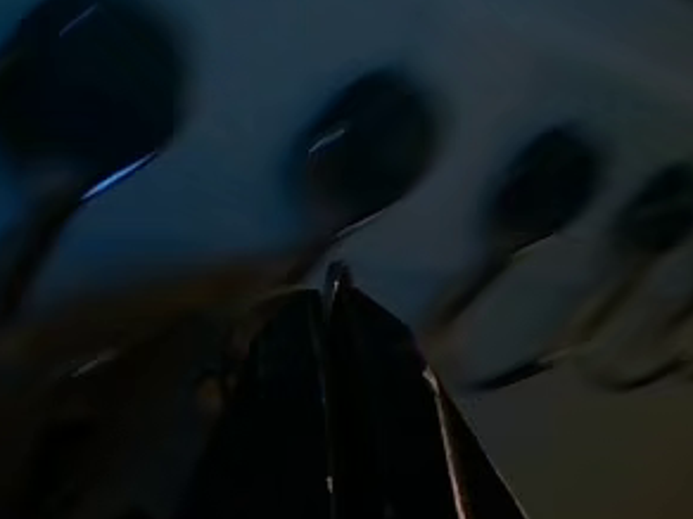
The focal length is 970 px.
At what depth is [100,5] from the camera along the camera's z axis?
0.09 metres

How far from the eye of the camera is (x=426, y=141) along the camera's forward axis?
0.13 meters

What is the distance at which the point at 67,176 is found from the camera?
9.7cm

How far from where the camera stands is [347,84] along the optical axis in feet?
0.39

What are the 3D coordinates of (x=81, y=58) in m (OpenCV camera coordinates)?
(-0.026, -0.020, 0.092)

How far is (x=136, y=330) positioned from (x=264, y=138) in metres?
0.03

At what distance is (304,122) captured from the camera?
0.12 m

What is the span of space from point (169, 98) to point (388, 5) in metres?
0.03

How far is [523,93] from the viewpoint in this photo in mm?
142

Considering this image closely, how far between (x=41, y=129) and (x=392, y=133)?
50mm

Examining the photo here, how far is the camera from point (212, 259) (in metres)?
0.12

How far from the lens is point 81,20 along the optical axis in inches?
3.57

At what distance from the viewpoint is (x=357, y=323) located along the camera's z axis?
0.317ft

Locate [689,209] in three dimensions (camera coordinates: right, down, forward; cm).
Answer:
(6.6, -1.0, 19.4)

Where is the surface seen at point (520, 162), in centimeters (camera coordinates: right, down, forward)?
(2.6, -1.5, 15.0)
